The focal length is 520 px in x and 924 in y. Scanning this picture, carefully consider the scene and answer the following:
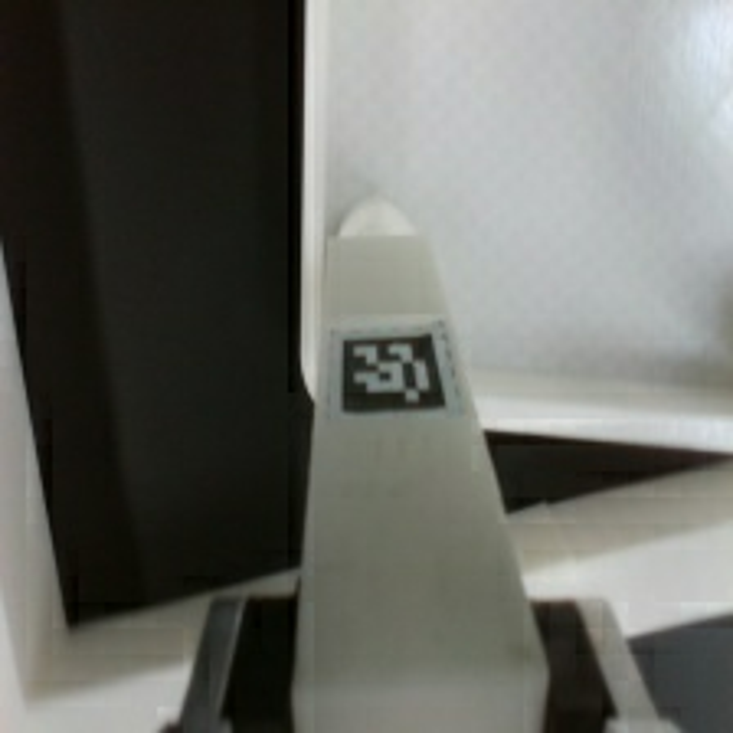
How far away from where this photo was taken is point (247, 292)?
0.20m

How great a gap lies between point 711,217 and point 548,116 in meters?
0.07

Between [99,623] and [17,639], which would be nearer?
[17,639]

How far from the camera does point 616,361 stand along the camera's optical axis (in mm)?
203

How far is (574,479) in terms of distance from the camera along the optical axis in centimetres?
21.2

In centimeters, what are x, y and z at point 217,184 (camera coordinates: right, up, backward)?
(-5.9, 3.8, -19.7)

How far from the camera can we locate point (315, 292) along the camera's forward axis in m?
0.19

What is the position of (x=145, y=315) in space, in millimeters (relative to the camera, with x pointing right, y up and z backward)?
(-89, 10, -203)

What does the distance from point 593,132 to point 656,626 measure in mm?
104

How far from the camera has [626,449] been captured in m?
0.21

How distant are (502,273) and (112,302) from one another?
151 millimetres

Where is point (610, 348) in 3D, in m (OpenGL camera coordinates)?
(0.093, 0.003, -0.202)

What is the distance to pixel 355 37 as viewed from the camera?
187 mm

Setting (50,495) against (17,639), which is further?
(50,495)

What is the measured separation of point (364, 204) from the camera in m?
0.19

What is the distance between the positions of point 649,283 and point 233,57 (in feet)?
0.54

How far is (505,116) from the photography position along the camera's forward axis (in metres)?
0.19

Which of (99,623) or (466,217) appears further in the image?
(99,623)

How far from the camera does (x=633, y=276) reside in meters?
0.20

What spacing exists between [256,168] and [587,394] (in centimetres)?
13.7

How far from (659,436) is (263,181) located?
0.16 m
